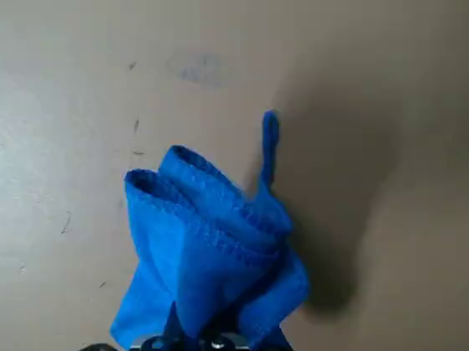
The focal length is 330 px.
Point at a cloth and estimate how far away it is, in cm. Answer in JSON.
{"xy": [216, 255], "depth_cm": 12.5}
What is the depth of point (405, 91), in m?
0.193
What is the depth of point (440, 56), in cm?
18.5
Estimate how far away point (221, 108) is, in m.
0.204
